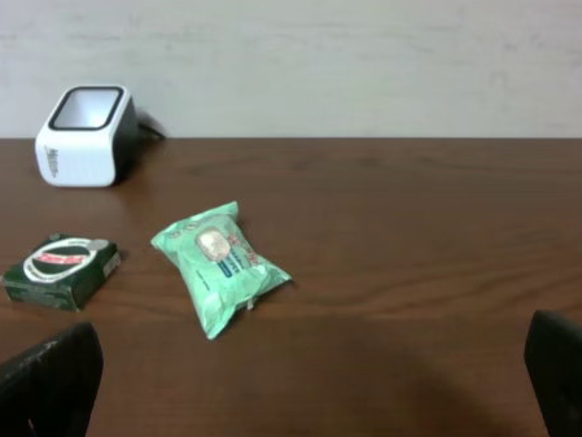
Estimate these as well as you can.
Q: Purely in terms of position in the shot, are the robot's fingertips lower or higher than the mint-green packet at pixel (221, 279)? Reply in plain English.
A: In the shot, the robot's fingertips appear lower than the mint-green packet at pixel (221, 279).
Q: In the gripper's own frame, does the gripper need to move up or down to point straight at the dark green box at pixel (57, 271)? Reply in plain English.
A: For pointing at the dark green box at pixel (57, 271), the required vertical shift in the gripper's frame is down.
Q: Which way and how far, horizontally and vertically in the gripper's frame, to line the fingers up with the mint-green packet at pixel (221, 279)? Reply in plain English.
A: The alignment correction needed for the mint-green packet at pixel (221, 279) in the tool frame is 6.2 cm left and 11.0 cm down.
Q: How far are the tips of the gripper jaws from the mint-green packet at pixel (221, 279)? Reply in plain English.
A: Straight-line range from the fingertips to the mint-green packet at pixel (221, 279): 22.6 cm.
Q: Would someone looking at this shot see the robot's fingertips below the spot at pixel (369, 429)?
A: No.
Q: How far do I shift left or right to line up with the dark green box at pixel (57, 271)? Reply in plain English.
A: Laterally, the dark green box at pixel (57, 271) lies away from the gripper tips by 19.2 cm left.
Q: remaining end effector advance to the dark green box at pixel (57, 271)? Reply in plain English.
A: Moving straight along its axis, the tool tip reaches the level of the dark green box at pixel (57, 271) after 19.9 cm.
